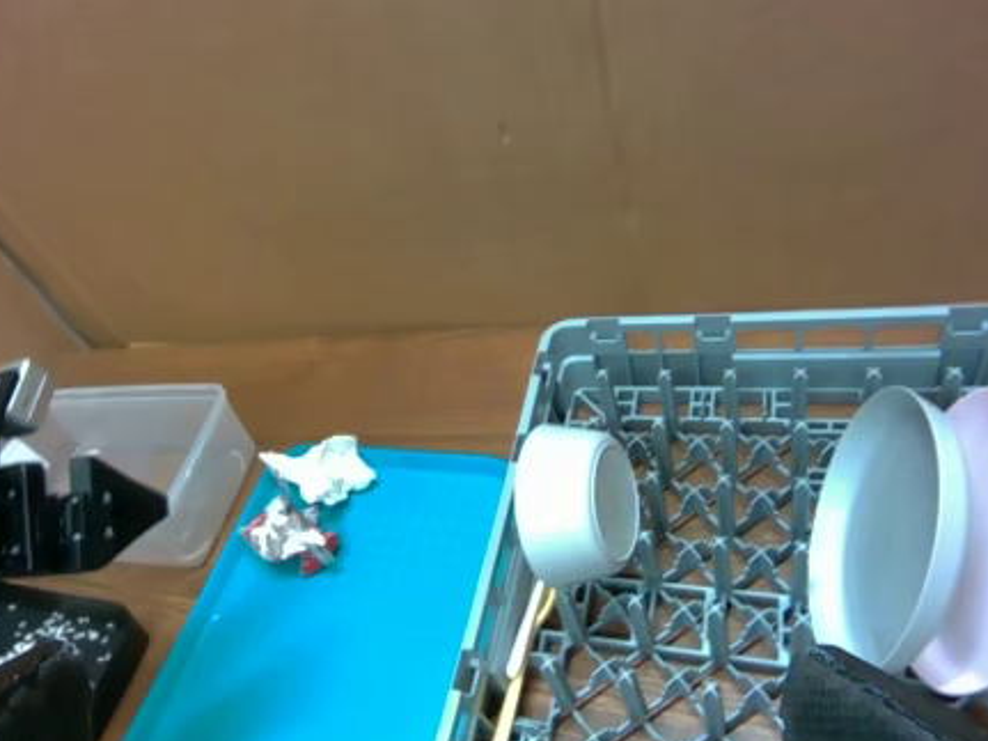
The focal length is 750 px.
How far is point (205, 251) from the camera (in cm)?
92.8
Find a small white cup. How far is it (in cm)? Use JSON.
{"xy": [576, 503], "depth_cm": 48.1}
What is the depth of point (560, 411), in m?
0.710
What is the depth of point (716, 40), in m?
0.571
